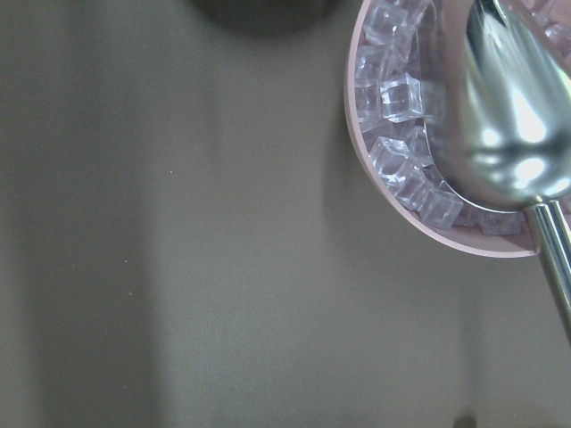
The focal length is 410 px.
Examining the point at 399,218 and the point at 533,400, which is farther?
the point at 533,400

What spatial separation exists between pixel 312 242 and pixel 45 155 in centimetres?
20.5

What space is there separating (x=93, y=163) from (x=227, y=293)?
0.137 m

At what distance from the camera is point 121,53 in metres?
0.289

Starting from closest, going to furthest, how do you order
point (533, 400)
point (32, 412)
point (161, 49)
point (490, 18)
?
point (490, 18), point (161, 49), point (32, 412), point (533, 400)

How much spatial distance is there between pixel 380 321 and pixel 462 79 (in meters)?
0.196

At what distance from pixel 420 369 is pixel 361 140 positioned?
226 mm

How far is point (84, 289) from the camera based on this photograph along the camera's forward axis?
12.05 inches

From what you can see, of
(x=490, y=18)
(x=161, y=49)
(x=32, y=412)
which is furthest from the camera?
(x=32, y=412)

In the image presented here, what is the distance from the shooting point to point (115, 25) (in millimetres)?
287

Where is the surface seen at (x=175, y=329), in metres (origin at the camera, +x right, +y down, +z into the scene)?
(-0.085, 0.091, 0.318)

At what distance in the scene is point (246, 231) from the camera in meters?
0.316

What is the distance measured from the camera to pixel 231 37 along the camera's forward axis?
0.297 metres

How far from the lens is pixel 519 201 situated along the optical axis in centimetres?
23.2

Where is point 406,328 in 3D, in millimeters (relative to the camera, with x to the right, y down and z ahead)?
(101, 97, 343)

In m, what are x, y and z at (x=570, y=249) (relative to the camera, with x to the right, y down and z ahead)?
(0.154, 0.020, 0.222)

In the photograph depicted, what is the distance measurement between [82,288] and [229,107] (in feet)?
0.569

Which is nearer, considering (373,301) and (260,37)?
(260,37)

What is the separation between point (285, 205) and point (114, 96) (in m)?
0.146

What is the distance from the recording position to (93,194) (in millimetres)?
299

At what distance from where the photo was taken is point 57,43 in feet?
0.930

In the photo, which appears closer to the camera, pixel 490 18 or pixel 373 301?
pixel 490 18

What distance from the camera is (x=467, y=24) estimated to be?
0.244 m
